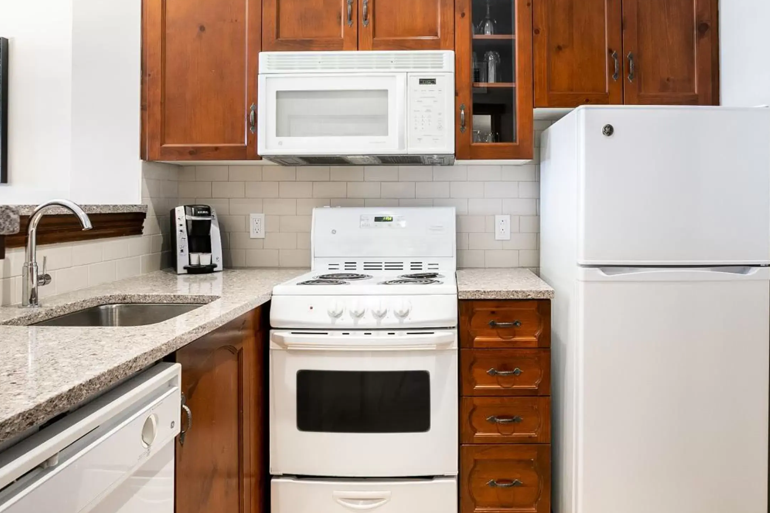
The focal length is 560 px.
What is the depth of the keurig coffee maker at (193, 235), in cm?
242.4
